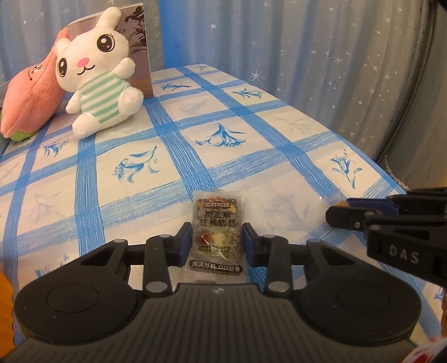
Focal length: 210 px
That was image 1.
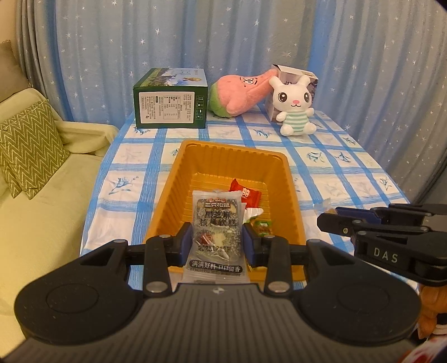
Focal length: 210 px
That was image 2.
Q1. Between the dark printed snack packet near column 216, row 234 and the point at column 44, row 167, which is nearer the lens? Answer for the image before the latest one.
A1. dark printed snack packet near column 216, row 234

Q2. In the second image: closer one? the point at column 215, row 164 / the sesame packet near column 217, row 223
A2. sesame packet near column 217, row 223

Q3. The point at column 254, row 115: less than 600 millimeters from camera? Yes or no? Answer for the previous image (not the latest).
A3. yes

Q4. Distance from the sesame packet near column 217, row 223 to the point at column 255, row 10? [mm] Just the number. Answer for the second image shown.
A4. 881

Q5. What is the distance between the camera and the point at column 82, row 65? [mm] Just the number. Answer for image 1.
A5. 208

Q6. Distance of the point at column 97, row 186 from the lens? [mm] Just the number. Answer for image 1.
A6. 199

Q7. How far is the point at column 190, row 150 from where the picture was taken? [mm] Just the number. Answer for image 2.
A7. 414

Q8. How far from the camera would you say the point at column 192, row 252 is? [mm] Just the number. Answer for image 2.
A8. 135

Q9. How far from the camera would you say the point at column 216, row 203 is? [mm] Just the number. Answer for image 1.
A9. 161

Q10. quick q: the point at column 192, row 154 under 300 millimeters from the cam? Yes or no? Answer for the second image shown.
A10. no

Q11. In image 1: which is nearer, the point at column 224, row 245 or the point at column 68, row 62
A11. point at column 224, row 245

